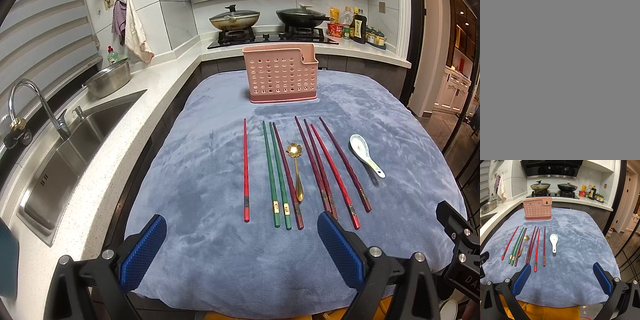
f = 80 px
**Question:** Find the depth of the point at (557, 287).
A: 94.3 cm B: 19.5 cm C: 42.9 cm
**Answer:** B

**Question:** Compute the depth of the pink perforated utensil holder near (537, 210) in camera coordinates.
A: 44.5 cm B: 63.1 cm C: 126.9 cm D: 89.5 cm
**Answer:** A

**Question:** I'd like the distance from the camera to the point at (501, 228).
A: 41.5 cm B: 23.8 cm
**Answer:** A

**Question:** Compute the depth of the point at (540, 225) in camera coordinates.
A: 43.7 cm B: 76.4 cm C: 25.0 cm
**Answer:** A

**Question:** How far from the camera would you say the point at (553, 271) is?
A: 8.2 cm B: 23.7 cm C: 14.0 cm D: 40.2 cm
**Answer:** B

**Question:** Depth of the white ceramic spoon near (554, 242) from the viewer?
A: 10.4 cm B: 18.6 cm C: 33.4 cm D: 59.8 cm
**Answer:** C

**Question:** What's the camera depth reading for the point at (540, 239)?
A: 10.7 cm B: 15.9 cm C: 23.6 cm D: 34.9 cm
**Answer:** D

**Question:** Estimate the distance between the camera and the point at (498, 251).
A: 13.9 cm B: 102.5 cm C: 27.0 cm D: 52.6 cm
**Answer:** C

